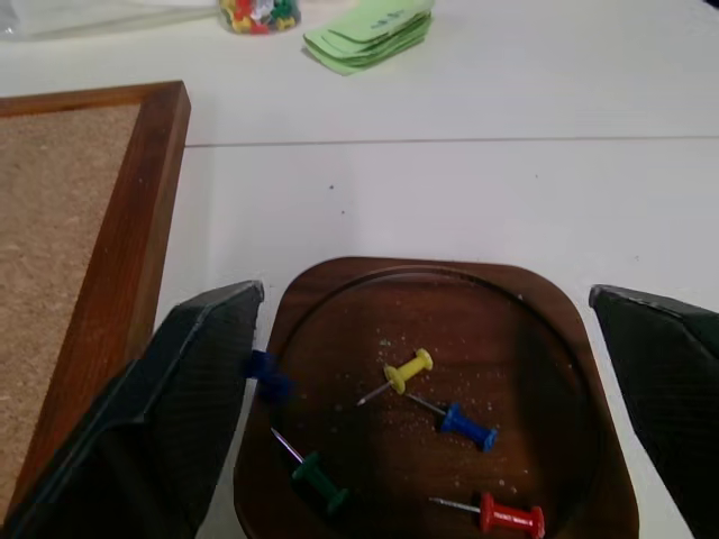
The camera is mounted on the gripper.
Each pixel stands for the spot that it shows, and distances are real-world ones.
How far is point column 25, row 40 away from point column 46, row 230? -> about 10.2 in
how about point column 144, row 34, is it farther than 6 in from the camera -> yep
Compared with point column 416, row 167, is point column 46, row 230 closer to the camera? -> yep
distance from camera to point column 25, row 40? -> about 13.1 in
